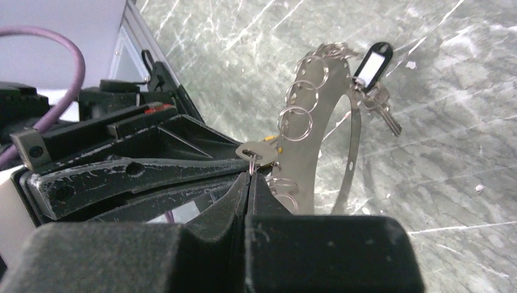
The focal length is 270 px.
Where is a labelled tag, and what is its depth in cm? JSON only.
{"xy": [377, 58], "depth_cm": 23.5}
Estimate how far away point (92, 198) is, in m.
0.135
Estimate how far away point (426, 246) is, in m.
0.231
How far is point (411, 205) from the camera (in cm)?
23.5
